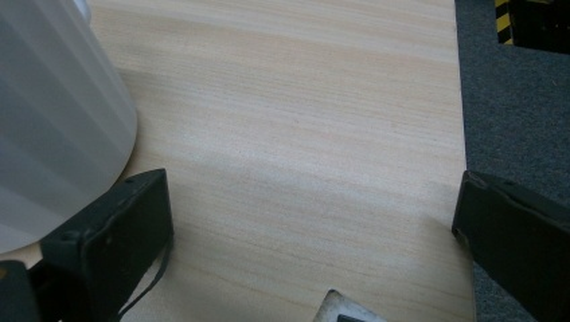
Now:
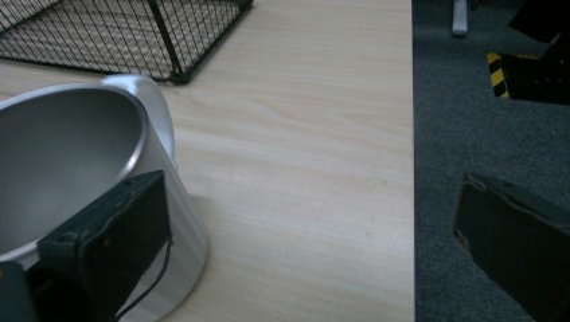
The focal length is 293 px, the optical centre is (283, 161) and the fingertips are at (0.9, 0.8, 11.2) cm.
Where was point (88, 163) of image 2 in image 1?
out of view
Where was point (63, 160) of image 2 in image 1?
out of view
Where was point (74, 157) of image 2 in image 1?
out of view
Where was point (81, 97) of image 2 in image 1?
out of view
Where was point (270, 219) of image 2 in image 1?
[243, 102]
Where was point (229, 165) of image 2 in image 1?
[184, 34]
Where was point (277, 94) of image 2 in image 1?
out of view
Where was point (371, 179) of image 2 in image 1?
[396, 56]
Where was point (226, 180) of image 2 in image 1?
[178, 52]
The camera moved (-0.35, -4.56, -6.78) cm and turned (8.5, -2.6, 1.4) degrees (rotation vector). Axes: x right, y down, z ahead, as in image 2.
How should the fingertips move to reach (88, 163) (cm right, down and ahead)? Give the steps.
Match in image 1: out of view, so can't triangulate
Depth by eye ≈ 15.3 cm
Right of the camera = (x − centre x) × depth ÷ focal length = (88 − 283) × 15.3 ÷ 293 = -10.2 cm
Down from the camera = (y − centre y) × depth ÷ focal length = (163 − 161) × 15.3 ÷ 293 = 0.1 cm
From the fingertips = (right, down, depth) − fingertips = (-10.2, 0.1, 15.3) − (0.9, 0.8, 11.2) = (-11.1, -0.7, 4.1) cm
Is that point where the fingertips would close? no
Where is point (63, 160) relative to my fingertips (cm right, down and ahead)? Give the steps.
Match in image 1: out of view, so can't triangulate
Depth by eye ≈ 14.8 cm
Right of the camera = (x − centre x) × depth ÷ focal length = (63 − 283) × 14.8 ÷ 293 = -11.1 cm
Down from the camera = (y − centre y) × depth ÷ focal length = (160 − 161) × 14.8 ÷ 293 = -0.1 cm
From the fingertips = (right, down, depth) − fingertips = (-11.1, -0.1, 14.8) − (0.9, 0.8, 11.2) = (-12.0, -0.9, 3.6) cm
Is that point where the fingertips would close? no
